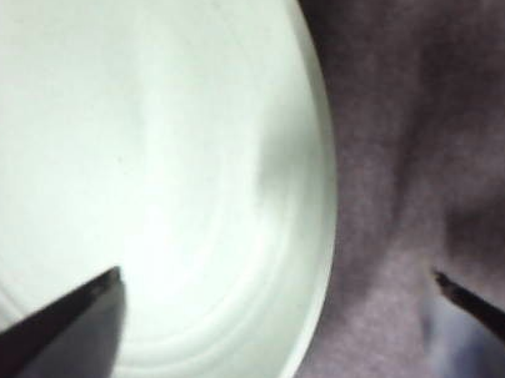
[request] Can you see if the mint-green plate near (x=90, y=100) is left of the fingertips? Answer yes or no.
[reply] yes
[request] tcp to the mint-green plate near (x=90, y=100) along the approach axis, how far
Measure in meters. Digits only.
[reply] 0.055
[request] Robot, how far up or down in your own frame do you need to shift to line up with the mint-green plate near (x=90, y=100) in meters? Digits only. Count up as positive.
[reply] 0.030
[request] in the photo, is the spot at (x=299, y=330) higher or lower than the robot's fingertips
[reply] lower
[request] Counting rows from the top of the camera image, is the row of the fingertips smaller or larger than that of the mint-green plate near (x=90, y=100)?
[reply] larger
